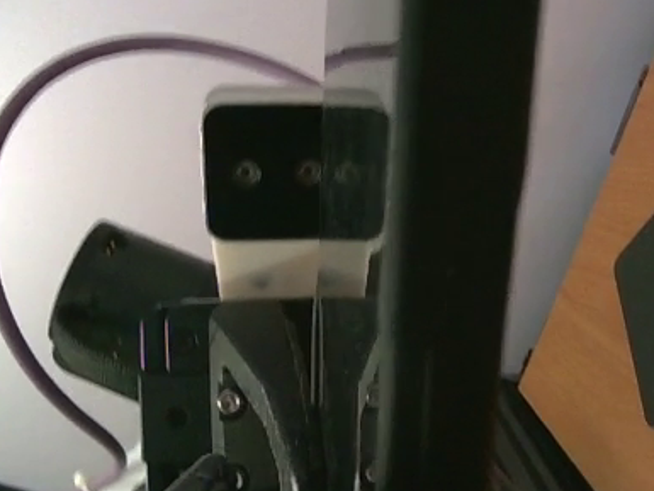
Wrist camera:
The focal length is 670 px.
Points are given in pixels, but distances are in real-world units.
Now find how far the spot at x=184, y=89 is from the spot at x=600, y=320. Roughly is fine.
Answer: 17 inches
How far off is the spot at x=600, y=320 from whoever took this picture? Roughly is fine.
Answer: 20 inches
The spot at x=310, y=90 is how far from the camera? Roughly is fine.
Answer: 8 inches
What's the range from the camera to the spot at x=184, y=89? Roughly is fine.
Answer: 25 inches
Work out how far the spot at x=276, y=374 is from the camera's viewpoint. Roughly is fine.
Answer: 6 inches
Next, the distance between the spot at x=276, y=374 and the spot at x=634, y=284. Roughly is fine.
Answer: 15 inches
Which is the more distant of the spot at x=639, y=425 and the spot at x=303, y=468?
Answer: The spot at x=639, y=425
